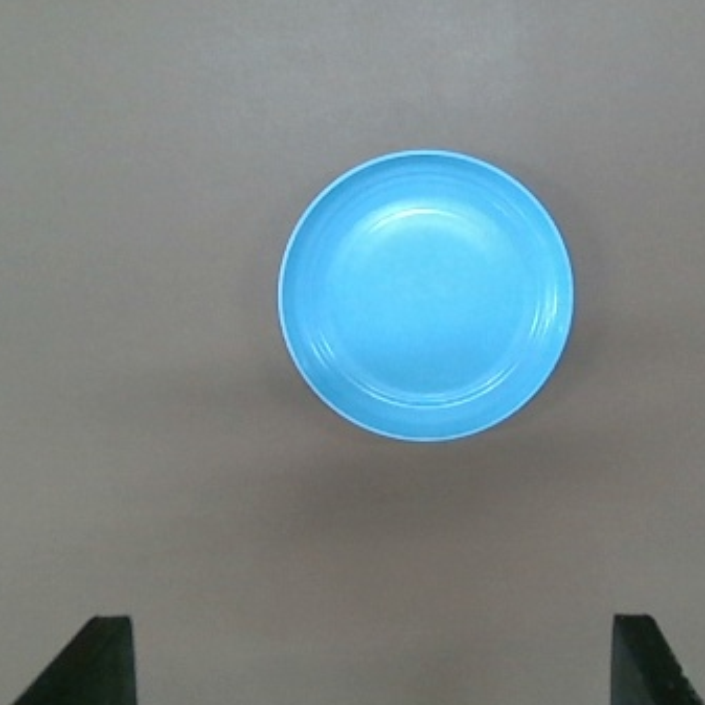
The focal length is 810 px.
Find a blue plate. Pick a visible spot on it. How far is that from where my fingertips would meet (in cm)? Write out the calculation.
Where the fingertips would meet: pixel (376, 633), depth ≈ 16.4 cm
Blue plate: pixel (425, 296), depth ≈ 56.3 cm
Forward = object depth − fingertip depth = 56.3 − 16.4 = 39.9 cm
Right of the fingertips ≈ 0.9 cm
Down from the fingertips ≈ -8.4 cm
Distance = √(forward² + right² + down²) = √(39.9² + 0.9² + (-8.4)²) = 40.8 cm
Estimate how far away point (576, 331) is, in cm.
57.4
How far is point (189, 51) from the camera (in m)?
0.537
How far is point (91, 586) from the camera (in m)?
0.603
